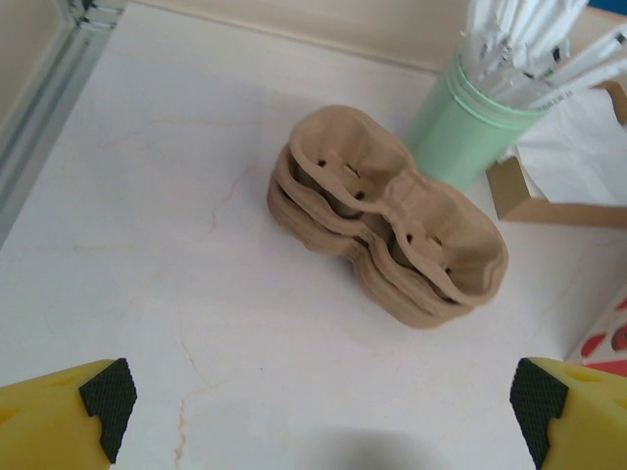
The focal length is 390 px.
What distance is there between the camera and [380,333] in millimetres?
385

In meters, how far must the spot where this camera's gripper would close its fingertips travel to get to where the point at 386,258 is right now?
0.230

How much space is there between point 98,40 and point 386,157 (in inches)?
16.17

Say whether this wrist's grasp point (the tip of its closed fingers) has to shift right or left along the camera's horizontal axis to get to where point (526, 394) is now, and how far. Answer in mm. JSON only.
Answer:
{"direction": "right", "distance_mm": 47}

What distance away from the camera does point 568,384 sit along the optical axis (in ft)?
0.244

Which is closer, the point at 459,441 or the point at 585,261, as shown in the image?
the point at 459,441

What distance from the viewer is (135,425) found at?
12.37 inches

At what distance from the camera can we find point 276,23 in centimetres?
53.5

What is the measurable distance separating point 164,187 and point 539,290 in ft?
1.430

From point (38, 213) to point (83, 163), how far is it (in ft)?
0.223

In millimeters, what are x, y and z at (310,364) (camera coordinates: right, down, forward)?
(-4, 122, 360)

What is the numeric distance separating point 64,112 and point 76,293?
22.5 centimetres

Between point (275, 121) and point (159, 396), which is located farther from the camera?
point (275, 121)

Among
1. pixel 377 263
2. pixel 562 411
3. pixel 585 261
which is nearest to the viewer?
pixel 562 411

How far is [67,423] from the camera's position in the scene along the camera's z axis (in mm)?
72

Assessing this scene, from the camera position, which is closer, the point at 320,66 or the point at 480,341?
the point at 480,341

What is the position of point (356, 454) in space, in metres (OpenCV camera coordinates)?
(0.037, 0.194, 0.336)

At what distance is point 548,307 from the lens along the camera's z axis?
43.4 centimetres

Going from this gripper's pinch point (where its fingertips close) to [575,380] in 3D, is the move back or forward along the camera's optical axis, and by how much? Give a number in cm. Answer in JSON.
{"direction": "back", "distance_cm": 1.8}

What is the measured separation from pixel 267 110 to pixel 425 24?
0.827 ft

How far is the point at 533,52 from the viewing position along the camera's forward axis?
357 millimetres

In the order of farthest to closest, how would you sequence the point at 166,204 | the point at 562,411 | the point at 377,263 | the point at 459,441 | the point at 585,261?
the point at 585,261
the point at 166,204
the point at 459,441
the point at 377,263
the point at 562,411

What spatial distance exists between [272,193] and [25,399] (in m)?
0.289

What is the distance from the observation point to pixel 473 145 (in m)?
0.377

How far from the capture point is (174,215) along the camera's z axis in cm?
39.6

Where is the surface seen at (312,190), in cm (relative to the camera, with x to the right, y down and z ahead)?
(-0.2, -3.7, 32.6)

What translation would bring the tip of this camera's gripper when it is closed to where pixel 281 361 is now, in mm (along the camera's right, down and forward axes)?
(-32, 83, 264)
